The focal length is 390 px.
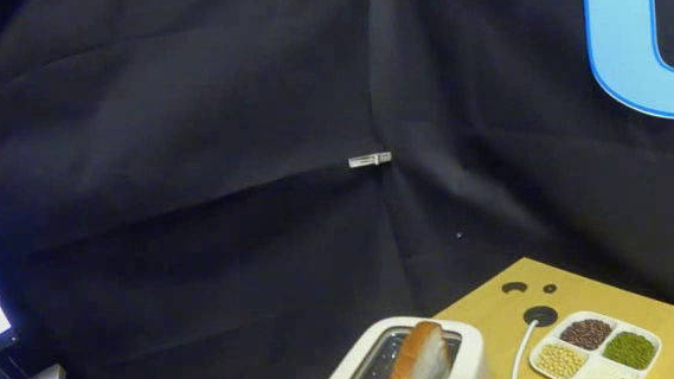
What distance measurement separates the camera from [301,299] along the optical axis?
0.806 m

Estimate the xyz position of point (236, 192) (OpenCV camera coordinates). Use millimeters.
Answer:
(-197, 1, 731)

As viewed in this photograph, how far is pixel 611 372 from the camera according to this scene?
1.022ft

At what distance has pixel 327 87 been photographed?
30.98 inches

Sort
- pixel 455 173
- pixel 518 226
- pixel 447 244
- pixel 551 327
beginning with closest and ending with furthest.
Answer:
pixel 551 327
pixel 518 226
pixel 455 173
pixel 447 244

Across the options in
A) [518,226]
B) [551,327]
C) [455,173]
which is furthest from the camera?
[455,173]

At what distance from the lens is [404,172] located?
0.854m

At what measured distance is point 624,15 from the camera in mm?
390

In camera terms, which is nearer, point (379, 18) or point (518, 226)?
point (518, 226)

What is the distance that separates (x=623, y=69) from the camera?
0.417 m

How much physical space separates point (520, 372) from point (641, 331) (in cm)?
17.9

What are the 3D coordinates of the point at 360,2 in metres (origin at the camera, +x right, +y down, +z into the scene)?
(0.002, -0.469, 0.783)

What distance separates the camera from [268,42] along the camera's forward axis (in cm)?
71.5

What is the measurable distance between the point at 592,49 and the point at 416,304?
2.497 ft

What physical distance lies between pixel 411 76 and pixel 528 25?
0.956 feet

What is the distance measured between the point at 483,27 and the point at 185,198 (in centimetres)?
63.3

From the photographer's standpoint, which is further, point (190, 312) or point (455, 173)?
point (455, 173)

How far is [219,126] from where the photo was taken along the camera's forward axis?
70.1 cm

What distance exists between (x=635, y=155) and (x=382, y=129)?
528 mm

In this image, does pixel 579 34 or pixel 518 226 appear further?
pixel 518 226

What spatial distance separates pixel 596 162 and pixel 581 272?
246 millimetres

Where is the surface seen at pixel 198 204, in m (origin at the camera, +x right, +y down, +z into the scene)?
(-0.266, 0.021, 0.699)

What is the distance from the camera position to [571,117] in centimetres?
51.9
